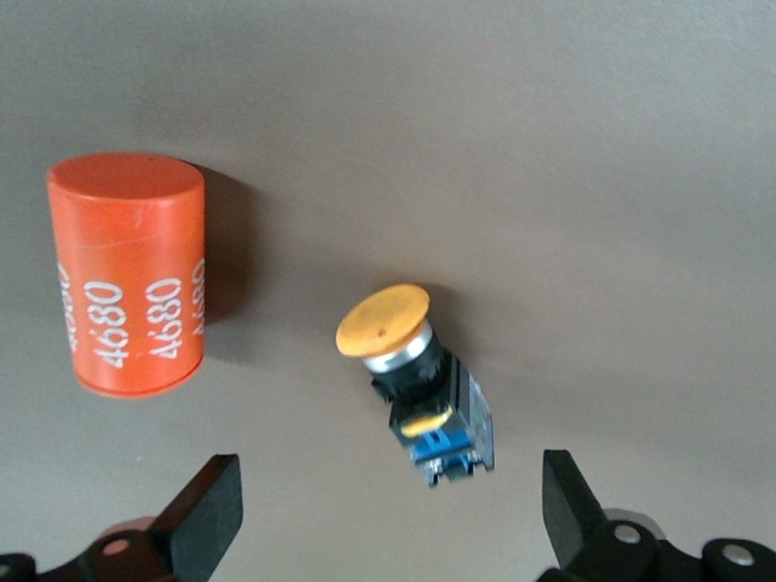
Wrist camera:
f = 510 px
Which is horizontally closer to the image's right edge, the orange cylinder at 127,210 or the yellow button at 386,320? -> The yellow button.
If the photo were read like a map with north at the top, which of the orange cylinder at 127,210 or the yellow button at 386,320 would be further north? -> The orange cylinder.
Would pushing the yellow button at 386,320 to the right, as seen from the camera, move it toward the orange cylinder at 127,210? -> No.
